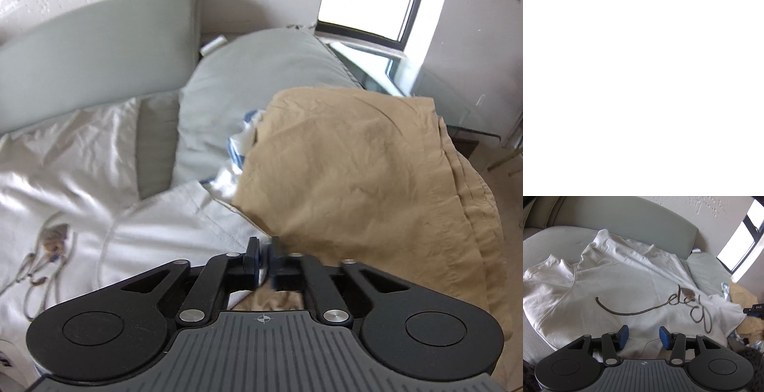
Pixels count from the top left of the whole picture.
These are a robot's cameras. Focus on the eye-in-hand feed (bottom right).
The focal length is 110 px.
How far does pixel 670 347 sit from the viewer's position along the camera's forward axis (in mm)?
100

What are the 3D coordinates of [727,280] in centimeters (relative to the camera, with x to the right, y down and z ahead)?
(42.8, -11.6, 47.1)

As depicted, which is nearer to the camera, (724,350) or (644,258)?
(724,350)

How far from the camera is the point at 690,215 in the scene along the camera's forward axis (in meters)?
0.57

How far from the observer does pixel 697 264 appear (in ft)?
1.82

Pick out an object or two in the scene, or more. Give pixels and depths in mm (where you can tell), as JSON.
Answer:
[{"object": "couch backrest", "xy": [628, 221], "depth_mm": 471}, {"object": "white T-shirt", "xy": [616, 280], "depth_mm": 219}, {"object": "grey couch seat", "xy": [553, 239]}]

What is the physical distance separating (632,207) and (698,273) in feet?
1.61

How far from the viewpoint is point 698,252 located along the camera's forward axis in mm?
622

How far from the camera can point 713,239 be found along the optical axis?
0.68m

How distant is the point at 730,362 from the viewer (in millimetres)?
49

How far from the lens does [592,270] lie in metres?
0.20

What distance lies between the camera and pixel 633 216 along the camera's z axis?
0.46 m

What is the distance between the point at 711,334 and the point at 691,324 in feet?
0.16

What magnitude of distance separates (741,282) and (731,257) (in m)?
0.29

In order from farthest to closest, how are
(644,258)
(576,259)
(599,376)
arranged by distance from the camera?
(644,258) > (576,259) > (599,376)

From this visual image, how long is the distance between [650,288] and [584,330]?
6.44 inches

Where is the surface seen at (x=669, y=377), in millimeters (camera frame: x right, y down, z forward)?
(12, 38, 48)

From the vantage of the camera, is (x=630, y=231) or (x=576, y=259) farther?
(x=630, y=231)
